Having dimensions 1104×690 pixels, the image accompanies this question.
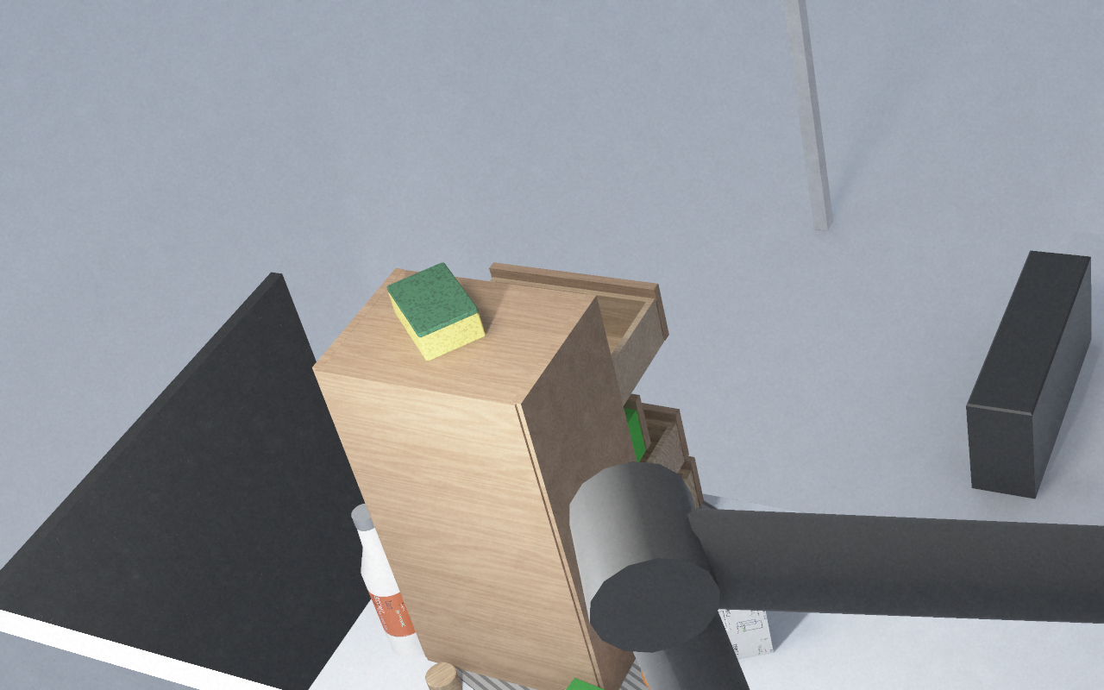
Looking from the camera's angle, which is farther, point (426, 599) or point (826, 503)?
point (826, 503)

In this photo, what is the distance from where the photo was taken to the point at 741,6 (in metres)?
5.154

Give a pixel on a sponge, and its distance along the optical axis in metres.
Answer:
(435, 311), 1.726 metres

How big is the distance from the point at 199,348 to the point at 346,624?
6.256ft

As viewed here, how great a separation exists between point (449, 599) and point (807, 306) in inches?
84.62

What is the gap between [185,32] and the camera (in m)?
5.885

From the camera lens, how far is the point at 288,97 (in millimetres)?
5324

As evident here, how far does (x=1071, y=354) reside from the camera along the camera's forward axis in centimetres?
341.8

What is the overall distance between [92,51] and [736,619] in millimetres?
4657

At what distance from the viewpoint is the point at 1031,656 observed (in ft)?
6.106

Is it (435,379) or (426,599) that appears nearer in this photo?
(435,379)

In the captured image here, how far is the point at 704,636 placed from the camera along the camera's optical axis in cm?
135.8

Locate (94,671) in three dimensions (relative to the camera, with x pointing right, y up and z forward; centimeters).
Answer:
(-38.5, -27.5, 137.0)

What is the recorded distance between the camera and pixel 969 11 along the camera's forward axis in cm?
483.1

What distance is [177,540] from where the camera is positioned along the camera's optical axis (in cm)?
217.1

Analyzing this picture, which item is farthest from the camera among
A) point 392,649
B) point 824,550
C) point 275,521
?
point 275,521

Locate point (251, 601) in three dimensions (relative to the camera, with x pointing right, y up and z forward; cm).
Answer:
(-43.1, -36.8, 233.2)

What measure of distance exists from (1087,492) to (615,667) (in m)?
1.670
